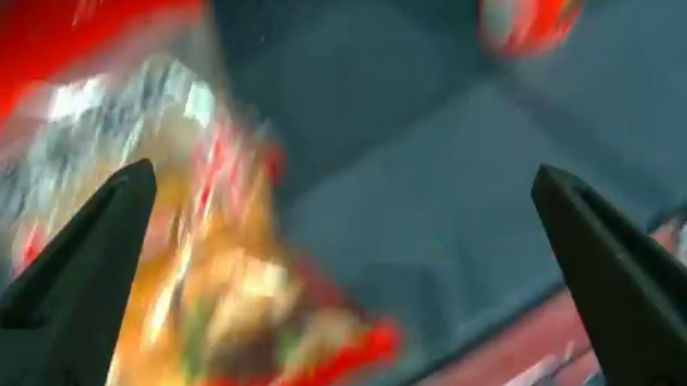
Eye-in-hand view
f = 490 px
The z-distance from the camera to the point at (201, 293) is 22.4 centimeters.
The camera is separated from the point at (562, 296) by 26.5 centimeters.
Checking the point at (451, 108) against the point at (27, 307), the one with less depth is the point at (27, 307).
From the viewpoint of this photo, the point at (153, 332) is 22.5 centimeters away.
